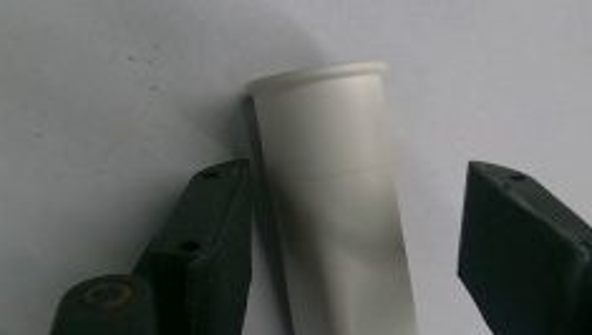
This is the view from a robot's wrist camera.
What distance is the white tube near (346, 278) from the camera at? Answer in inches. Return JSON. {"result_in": 3.5}
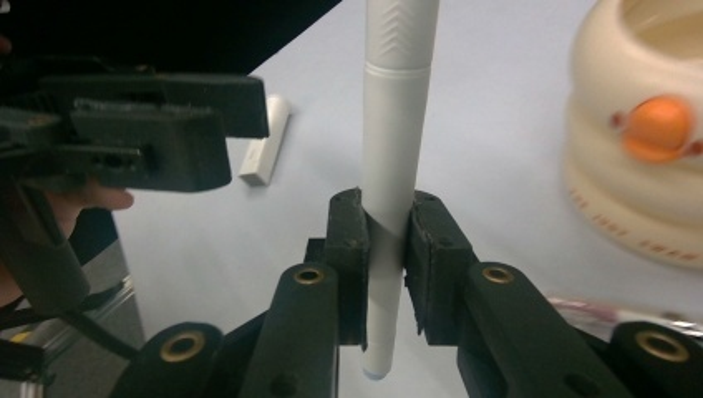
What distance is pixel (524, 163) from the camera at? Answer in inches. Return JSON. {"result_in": 8.5}
